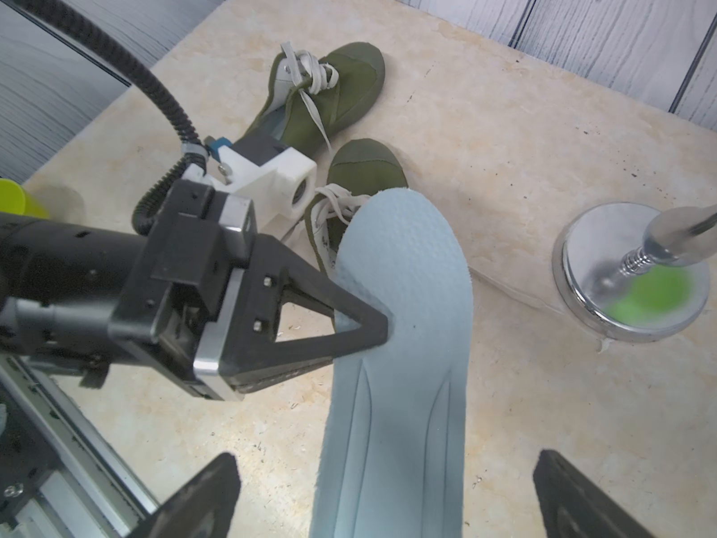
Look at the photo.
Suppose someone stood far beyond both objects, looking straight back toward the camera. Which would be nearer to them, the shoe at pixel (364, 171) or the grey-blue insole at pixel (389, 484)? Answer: The shoe
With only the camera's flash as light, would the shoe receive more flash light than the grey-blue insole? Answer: No
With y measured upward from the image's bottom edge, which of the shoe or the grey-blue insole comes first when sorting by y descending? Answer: The shoe
